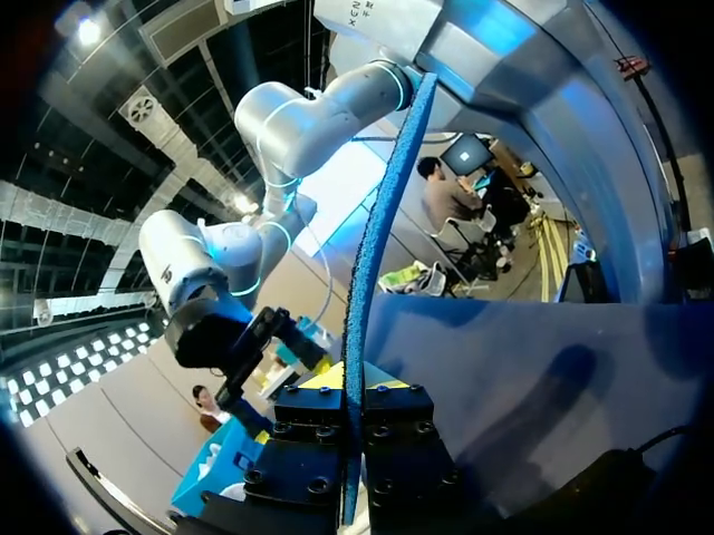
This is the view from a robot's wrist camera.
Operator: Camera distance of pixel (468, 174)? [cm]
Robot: 213.7
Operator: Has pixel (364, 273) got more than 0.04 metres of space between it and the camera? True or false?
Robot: True.
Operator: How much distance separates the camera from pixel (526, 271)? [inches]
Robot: 55.4
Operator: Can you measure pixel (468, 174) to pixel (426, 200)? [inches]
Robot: 31.2
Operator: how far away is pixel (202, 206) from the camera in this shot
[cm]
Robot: 439.1
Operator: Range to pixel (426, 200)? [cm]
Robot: 184.6
